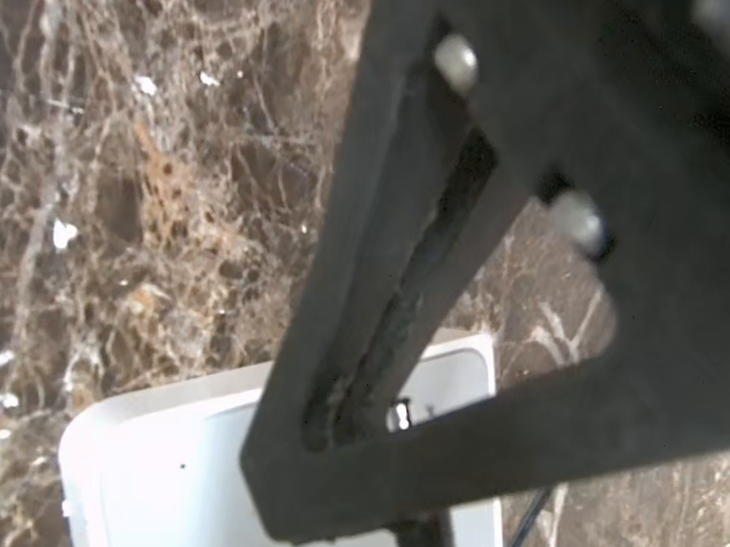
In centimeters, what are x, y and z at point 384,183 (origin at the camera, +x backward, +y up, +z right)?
(-7.6, 1.0, 0.3)

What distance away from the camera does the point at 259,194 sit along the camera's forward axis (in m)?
0.154

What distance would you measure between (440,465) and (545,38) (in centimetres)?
4.2

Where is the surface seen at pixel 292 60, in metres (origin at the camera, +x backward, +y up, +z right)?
(-0.158, 0.047, -0.016)

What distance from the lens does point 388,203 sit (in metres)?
0.078

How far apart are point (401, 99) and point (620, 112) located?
0.028 metres

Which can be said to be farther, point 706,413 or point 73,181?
point 73,181

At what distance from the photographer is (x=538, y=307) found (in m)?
0.213

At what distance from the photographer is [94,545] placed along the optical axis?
113 millimetres

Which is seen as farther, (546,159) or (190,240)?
(190,240)

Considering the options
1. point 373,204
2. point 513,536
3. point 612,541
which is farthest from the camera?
point 612,541

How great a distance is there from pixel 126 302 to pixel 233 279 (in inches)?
0.94

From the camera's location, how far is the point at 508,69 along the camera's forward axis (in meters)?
0.059

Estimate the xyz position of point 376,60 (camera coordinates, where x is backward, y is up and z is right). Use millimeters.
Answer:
(-74, 22, 2)

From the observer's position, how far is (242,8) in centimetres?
15.1

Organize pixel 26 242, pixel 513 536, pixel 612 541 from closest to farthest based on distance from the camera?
pixel 26 242, pixel 513 536, pixel 612 541

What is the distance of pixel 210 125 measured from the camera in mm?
147

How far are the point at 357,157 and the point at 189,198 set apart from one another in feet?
0.252

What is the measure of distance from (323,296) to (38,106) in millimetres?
78

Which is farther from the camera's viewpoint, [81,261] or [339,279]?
[81,261]

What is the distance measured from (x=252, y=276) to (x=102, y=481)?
0.056 meters

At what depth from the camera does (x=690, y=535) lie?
282 millimetres

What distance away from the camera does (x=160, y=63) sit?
0.141 m
